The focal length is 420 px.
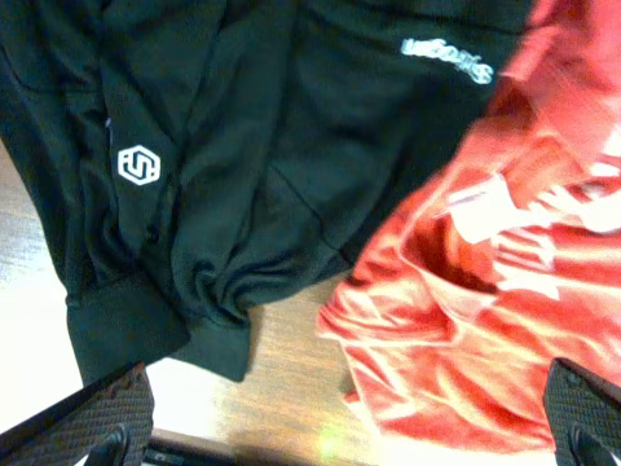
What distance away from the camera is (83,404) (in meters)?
0.077

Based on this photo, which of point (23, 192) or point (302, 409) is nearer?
point (23, 192)

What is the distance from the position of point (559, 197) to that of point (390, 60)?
0.118m

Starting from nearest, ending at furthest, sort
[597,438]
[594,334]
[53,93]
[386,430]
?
[597,438]
[53,93]
[594,334]
[386,430]

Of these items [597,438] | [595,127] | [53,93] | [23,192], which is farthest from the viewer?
[23,192]

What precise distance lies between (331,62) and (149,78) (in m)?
0.098

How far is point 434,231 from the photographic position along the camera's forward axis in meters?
0.249

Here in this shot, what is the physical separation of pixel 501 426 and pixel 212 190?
0.283 m

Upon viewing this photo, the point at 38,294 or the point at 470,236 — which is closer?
the point at 470,236

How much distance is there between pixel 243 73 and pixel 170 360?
0.243 metres

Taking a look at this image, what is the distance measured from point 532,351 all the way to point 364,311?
12.9 cm

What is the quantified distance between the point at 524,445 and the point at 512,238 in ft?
0.648

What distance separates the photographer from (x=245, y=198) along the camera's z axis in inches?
10.06

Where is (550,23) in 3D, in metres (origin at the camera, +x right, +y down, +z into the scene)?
(0.115, -0.101, 0.190)

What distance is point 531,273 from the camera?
25.8cm

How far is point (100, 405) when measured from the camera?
0.080 metres

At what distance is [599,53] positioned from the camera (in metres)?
0.184

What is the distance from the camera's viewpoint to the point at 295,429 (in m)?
0.367

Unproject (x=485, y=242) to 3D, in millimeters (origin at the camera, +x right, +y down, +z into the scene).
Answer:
(108, 6, 248)

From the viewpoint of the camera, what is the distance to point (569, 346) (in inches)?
10.95

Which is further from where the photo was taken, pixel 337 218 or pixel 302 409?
pixel 302 409

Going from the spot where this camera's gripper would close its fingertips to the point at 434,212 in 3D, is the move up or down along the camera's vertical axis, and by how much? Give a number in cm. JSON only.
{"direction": "up", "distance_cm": 4.6}

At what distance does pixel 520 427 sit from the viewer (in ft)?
1.046

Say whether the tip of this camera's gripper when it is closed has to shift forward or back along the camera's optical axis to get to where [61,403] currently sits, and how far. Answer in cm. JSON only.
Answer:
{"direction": "back", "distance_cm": 1.8}

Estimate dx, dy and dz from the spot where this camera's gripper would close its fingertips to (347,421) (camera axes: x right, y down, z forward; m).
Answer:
(0.023, 0.125, 0.257)

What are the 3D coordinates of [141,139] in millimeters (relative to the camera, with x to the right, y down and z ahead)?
(-95, -53, 247)

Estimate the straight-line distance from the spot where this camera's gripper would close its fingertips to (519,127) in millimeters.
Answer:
168
